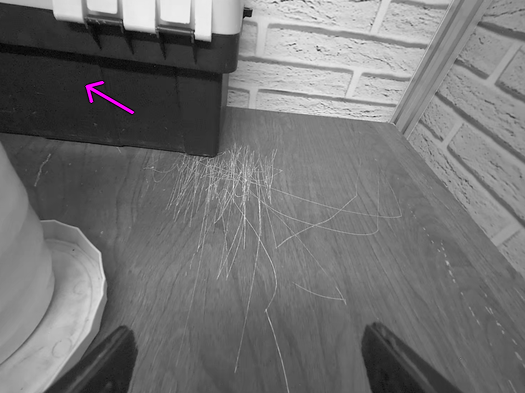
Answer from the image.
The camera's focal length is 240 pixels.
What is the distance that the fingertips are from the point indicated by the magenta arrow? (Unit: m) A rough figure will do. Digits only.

0.32

